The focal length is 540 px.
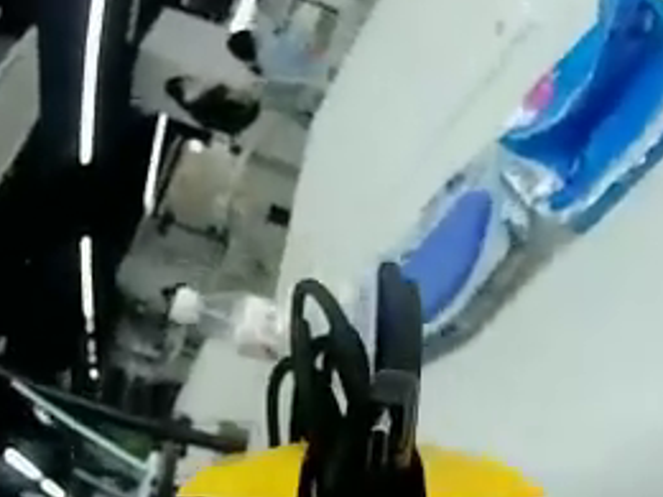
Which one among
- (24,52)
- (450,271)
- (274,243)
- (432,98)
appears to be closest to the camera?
(450,271)

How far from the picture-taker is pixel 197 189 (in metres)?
5.47

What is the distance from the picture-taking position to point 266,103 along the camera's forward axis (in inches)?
146.73

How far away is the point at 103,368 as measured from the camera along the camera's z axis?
17.765 feet

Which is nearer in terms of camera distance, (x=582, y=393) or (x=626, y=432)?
(x=626, y=432)

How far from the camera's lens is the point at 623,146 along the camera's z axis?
0.23 meters

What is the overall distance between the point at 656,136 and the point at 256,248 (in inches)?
202.58

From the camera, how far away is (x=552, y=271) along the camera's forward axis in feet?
0.88

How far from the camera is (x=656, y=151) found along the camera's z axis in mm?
212

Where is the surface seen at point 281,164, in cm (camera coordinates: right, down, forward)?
(-42.0, -70.8, 451.8)

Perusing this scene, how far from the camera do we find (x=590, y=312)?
0.756 ft

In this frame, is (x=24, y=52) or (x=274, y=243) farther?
(x=274, y=243)

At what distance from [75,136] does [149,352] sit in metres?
2.40

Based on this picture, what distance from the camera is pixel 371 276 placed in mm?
543

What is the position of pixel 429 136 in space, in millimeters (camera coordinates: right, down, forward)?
(95, -108, 507)

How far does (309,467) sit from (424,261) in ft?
1.01

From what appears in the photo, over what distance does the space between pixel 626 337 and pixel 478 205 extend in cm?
16.1

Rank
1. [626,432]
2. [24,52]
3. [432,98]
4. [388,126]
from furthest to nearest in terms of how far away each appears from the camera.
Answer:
[24,52], [388,126], [432,98], [626,432]

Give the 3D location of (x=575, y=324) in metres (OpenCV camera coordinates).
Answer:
(0.116, 0.038, 0.239)

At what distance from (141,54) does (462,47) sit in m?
6.01

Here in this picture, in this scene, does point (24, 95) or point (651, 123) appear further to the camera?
point (24, 95)

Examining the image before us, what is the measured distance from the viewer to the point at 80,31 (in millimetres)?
4155

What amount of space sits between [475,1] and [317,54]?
2.68 m
